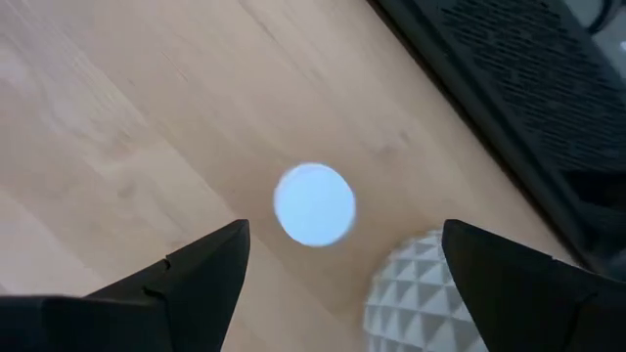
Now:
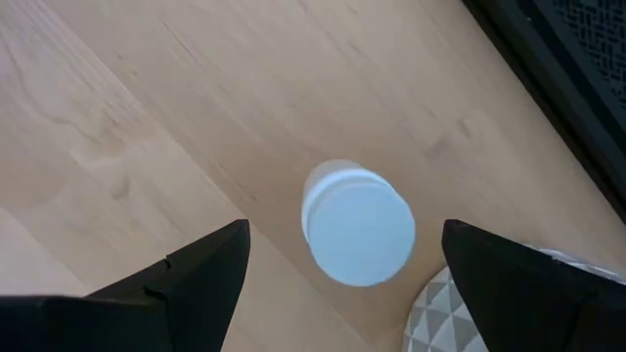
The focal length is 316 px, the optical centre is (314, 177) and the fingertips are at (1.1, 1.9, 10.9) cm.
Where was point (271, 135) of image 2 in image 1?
[251, 144]
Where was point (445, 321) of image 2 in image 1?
[410, 287]
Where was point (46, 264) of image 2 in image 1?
[59, 254]
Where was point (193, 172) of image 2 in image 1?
[189, 176]
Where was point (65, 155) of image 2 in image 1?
[78, 160]
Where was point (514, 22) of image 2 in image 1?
[436, 58]
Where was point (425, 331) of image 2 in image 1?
[393, 298]
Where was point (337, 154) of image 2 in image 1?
[305, 158]
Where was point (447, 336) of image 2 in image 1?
[411, 299]
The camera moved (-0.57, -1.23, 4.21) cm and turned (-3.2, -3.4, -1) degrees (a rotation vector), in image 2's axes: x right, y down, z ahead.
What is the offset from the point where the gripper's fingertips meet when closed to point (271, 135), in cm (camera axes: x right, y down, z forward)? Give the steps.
In image 1: (251, 144)
Lens distortion: small
Corrected for the turn = (251, 144) rotated by (3.2, 3.4, 1) degrees = (271, 126)
Parallax in y = 126 - 135 = -9 px, too small to triangulate
Depth: about 16.6 cm
Right of the camera = (x - centre x) * depth / focal length = (271 - 314) * 16.6 / 316 = -2.3 cm
Down from the camera = (y - centre y) * depth / focal length = (135 - 177) * 16.6 / 316 = -2.2 cm
From the fingertips = (right, down, depth) - fingertips = (-2.3, -2.2, 16.6) - (1.1, 1.9, 10.9) = (-3.4, -4.1, 5.7) cm
Would closing now pinch that exact spot? no
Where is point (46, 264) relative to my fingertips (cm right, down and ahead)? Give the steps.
In image 1: (59, 254)
Lens distortion: small
Corrected for the turn = (59, 254) rotated by (3.2, 3.4, 1) degrees = (90, 229)
Parallax in x = 90 - 46 = 44 px
Pixels from centre = 90 - 314 = -224 px
Depth = (focal length * move right - pixels from centre * move ahead) / parallax = (316 * (-0.57) - (-224) * 4.21) / 44 = (-180.12 - (-943.04)) / 44 = 762.92 / 44 = 17.3 cm
Right of the camera: about -14.9 cm
Down from the camera: about 4.8 cm
From the fingertips = (right, down, depth) - fingertips = (-14.9, 4.8, 17.3) - (1.1, 1.9, 10.9) = (-16.0, 2.9, 6.4) cm
Would closing now pinch that exact spot? no
